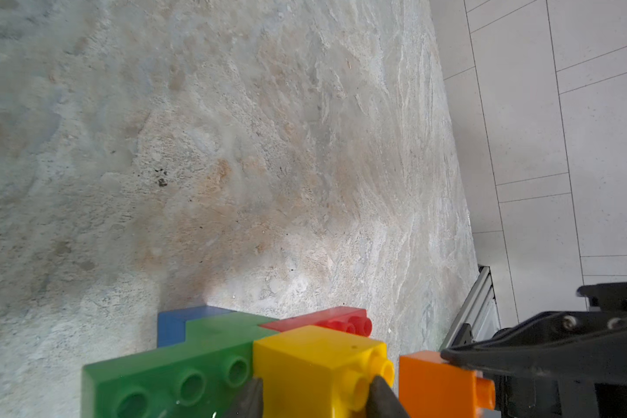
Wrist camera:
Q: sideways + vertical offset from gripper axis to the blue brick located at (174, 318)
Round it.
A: 8 cm to the left, then 3 cm down
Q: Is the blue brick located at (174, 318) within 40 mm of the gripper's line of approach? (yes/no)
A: no
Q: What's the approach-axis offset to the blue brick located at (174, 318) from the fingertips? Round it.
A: 6 cm
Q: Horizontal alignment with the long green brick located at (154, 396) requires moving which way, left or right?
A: left
